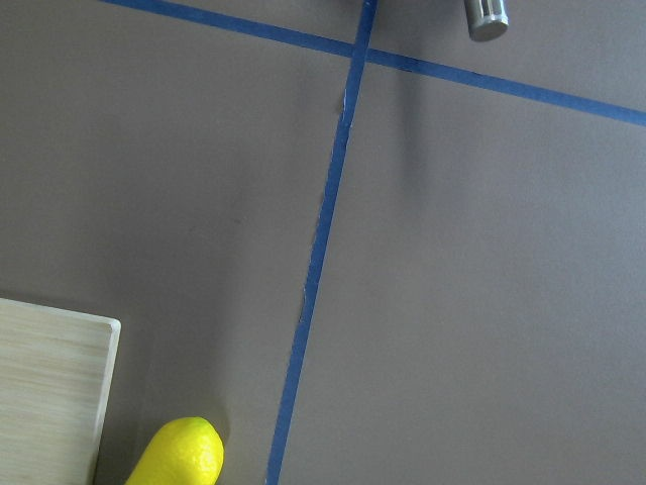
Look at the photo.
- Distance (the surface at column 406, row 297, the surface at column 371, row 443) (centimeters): 11.4
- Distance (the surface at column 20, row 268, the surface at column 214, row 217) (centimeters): 14.3
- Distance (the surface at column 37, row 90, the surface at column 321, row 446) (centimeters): 33.3
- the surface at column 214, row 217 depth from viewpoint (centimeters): 34.5
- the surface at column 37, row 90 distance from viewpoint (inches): 13.2
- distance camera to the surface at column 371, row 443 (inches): 14.0
